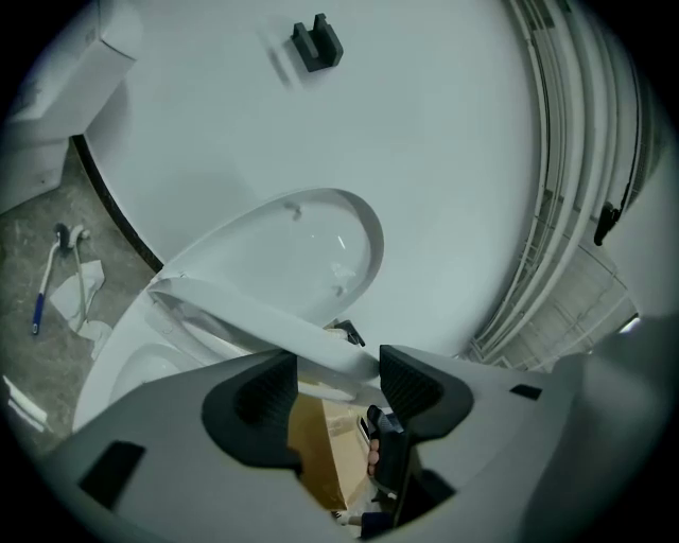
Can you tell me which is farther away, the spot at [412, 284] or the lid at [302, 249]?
the spot at [412, 284]
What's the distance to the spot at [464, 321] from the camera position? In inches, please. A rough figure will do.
approx. 63 inches
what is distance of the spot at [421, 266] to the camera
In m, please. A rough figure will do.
approx. 0.87 meters
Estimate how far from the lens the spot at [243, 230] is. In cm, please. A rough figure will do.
approx. 32 centimeters
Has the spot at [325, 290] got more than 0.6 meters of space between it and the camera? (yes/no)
no
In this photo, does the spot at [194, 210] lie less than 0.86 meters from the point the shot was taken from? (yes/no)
yes
